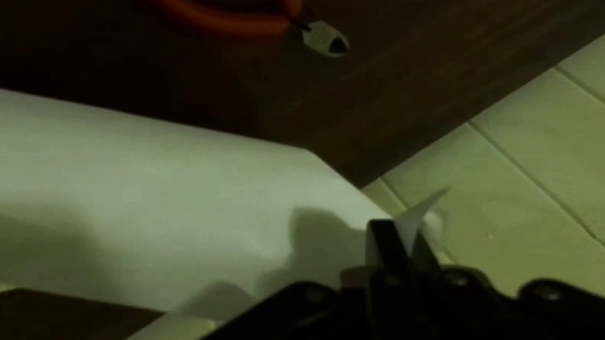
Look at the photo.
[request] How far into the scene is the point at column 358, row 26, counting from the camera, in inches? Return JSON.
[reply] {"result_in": 12.2}
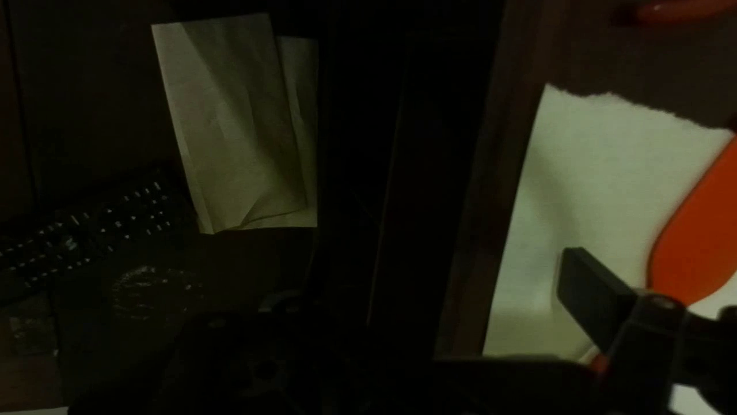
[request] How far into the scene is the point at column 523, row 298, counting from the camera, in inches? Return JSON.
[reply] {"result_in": 6.9}
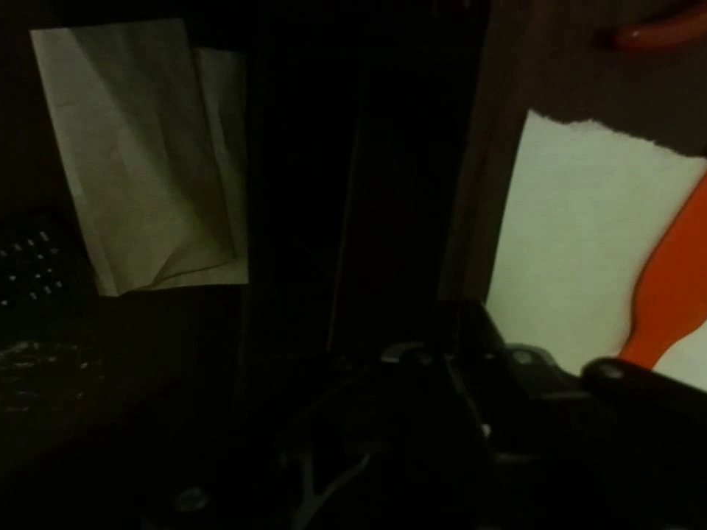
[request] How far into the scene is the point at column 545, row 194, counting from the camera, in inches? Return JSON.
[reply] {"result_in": 7.3}
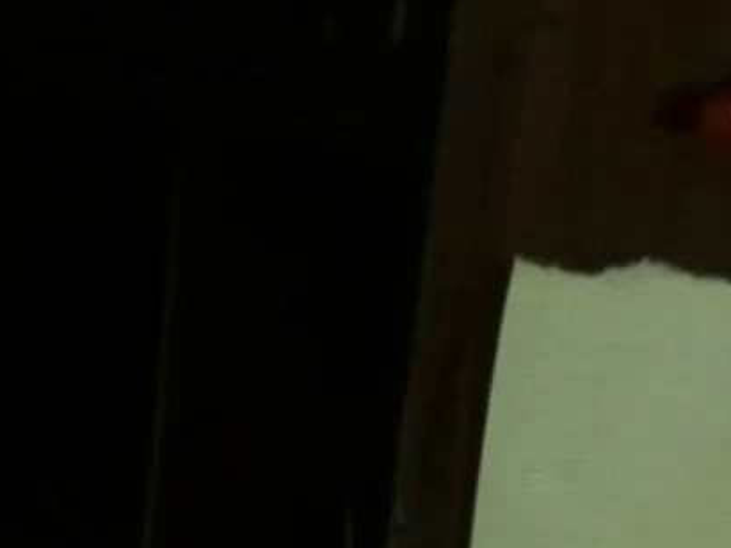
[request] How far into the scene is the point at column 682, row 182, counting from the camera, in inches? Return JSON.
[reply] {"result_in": 8.2}
